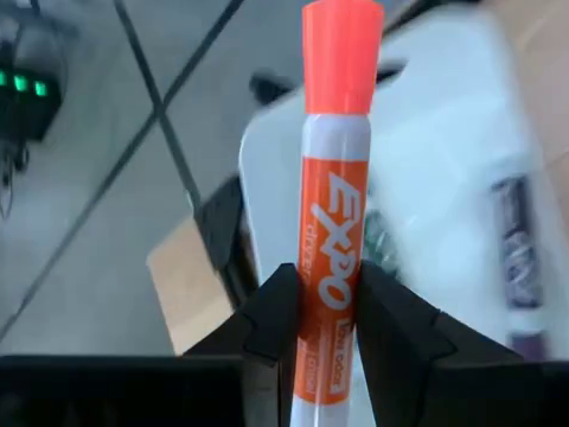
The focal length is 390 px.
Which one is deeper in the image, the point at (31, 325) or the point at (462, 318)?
the point at (31, 325)
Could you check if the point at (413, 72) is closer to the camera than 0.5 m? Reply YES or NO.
YES
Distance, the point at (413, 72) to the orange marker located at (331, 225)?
0.15 m
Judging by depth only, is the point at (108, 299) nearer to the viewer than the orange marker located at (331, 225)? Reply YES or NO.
NO
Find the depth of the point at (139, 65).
2.19 m
